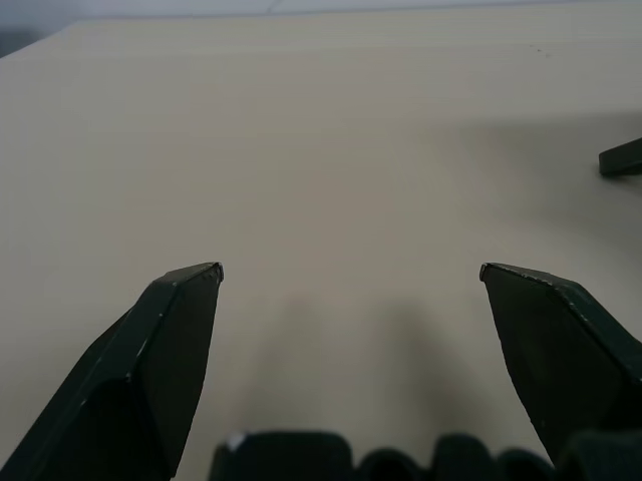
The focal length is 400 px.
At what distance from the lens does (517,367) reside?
8.5 centimetres

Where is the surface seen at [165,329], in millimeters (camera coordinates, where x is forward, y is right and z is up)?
(67, -27, -15)

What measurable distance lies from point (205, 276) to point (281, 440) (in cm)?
4.5

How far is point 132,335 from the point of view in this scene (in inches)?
2.50

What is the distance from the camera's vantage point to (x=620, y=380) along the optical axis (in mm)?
59

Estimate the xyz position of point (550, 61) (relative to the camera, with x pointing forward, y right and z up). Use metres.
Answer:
(0.320, 0.187, 0.148)

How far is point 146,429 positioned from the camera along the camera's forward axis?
0.206 feet

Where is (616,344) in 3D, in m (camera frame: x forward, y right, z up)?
(0.062, 0.047, -0.016)

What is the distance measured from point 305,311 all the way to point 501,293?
56 mm

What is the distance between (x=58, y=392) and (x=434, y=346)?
0.09 meters

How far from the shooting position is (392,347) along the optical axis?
0.12 m

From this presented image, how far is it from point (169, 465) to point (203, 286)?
3.5 cm

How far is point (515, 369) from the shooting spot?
85 mm

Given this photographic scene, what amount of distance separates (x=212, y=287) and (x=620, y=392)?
0.08 m

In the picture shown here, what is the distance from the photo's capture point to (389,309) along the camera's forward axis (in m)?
0.12

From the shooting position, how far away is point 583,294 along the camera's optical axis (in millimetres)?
72

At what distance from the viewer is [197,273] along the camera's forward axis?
84 mm
